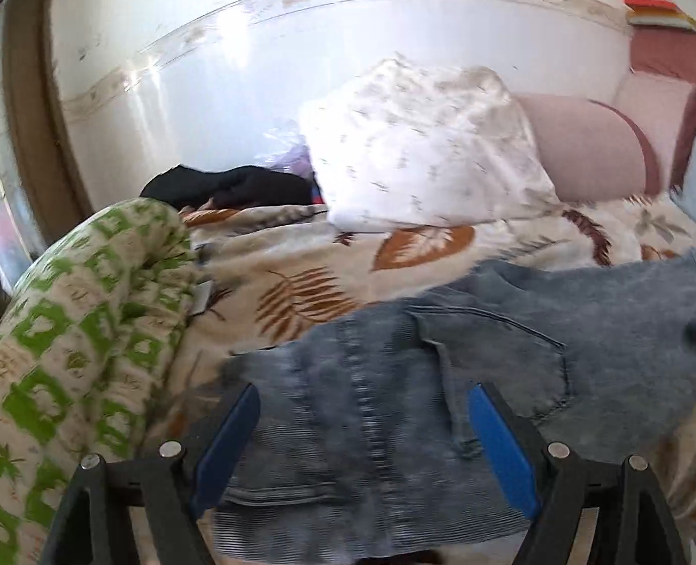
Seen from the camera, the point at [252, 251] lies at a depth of 45.2 centimetres.
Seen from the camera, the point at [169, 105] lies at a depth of 68.9 centimetres.
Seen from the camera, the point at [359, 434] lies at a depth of 16.1 centimetres.
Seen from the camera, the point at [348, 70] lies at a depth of 65.8 centimetres.
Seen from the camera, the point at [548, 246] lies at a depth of 32.9 centimetres.
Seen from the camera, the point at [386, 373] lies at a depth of 18.3 centimetres.
